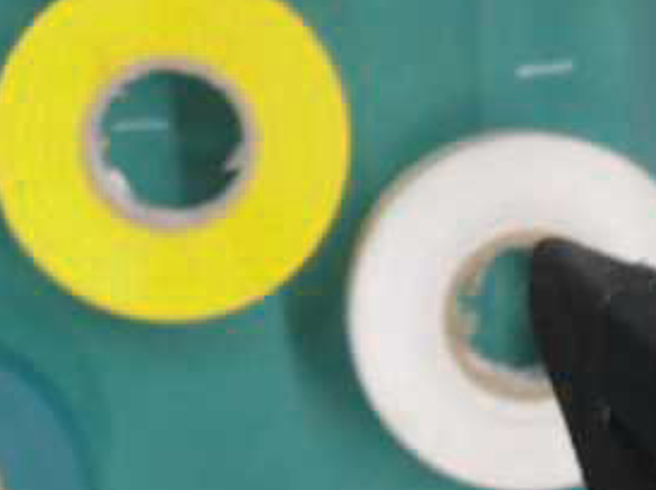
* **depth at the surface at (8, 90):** 12.5 in.
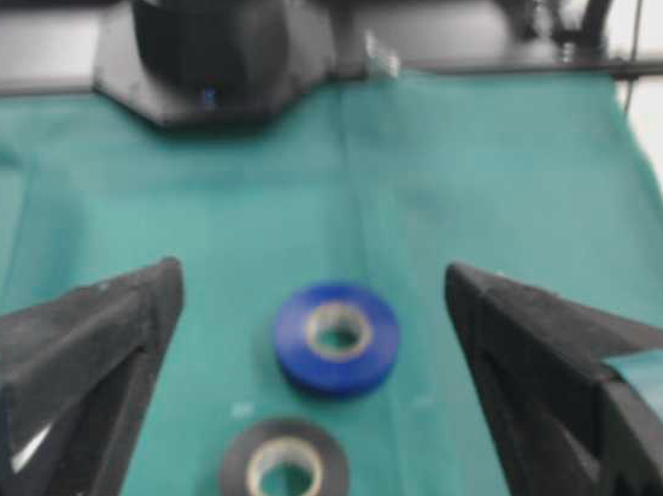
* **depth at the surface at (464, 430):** 17.2 in.
